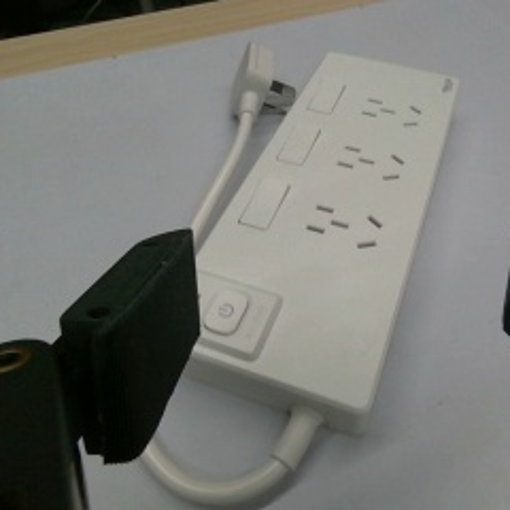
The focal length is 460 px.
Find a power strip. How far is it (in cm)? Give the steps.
Position in the image: (304, 256)
Endpoints: (227, 207), (411, 259)
Size in the image = √((411 − 227)² + (259 − 207)²) = 191 px
Real size ≈ 8.5 cm
Depth = focal length × real size / size in the image = 460 × 8.5 / 191 = 20.5 cm
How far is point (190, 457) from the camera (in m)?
0.168
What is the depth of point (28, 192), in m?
0.245
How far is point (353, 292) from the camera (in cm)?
18.4
